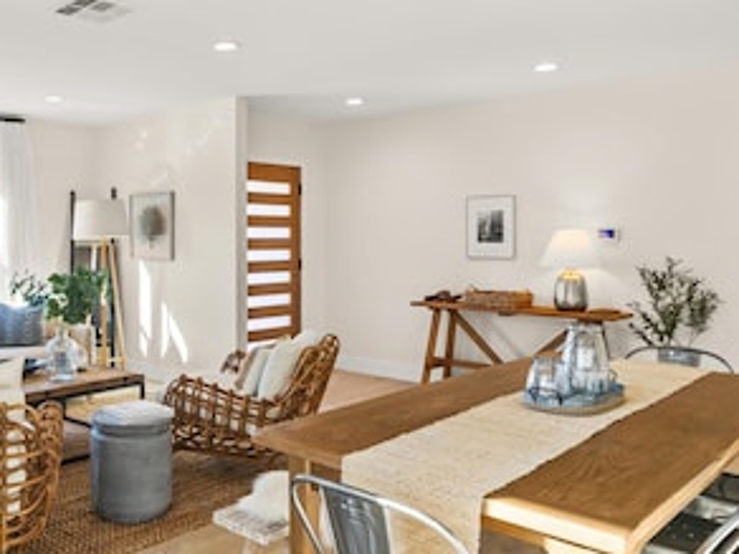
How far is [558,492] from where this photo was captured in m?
1.79

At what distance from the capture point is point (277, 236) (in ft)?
23.4

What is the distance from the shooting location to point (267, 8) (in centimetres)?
369

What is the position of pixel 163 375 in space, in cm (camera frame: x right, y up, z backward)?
(-191, -91, -658)

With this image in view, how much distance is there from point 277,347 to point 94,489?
3.99ft

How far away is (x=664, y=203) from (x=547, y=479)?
14.4 feet

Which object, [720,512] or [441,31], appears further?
[441,31]

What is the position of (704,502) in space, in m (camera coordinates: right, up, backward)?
(1.05, -0.74, -2.74)

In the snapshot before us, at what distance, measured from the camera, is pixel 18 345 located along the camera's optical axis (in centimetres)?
562

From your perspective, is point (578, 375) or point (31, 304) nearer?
point (578, 375)

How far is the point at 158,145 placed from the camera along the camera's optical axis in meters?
6.45

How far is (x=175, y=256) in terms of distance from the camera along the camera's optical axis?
6394mm

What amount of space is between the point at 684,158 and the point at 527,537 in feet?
15.2

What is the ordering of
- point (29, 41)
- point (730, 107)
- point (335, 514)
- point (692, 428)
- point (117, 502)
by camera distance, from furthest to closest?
point (730, 107), point (29, 41), point (117, 502), point (692, 428), point (335, 514)

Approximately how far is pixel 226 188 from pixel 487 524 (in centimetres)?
460

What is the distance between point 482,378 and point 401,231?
13.9 feet

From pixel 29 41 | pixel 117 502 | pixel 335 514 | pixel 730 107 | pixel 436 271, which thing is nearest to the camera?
pixel 335 514

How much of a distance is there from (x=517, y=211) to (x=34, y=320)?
408cm

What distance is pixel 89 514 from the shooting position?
3.39m

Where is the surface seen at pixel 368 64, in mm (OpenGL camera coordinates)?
(-45, 1415, -5034)

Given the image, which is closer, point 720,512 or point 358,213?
point 720,512

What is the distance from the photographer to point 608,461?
2.04 meters

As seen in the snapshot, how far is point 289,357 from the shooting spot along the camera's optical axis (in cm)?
396
